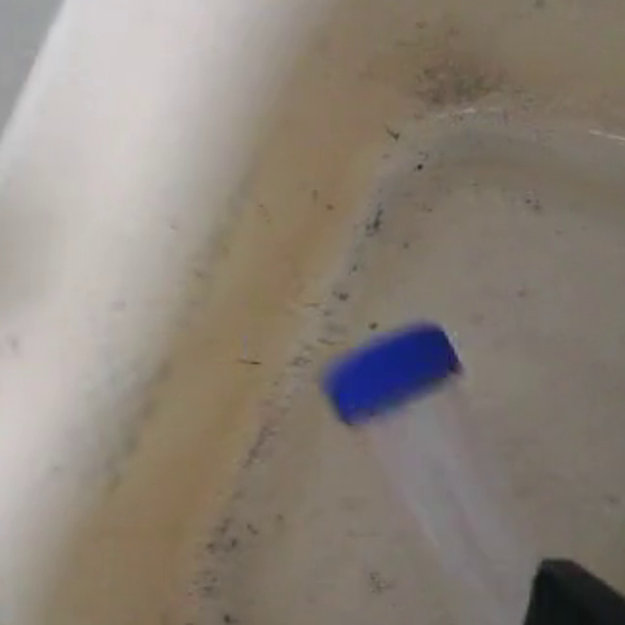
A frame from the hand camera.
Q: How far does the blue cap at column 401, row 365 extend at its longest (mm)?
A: Roughly 45 mm.
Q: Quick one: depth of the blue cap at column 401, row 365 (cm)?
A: Estimated at 31.3 cm.
